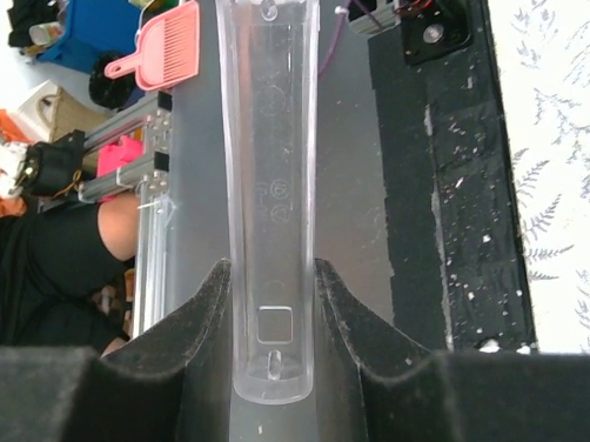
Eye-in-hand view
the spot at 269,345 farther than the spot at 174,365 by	6.6 cm
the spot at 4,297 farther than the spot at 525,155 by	57.7 cm
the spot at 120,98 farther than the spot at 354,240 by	159.0 cm
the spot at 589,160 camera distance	36.5 cm
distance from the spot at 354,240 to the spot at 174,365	43.6 cm
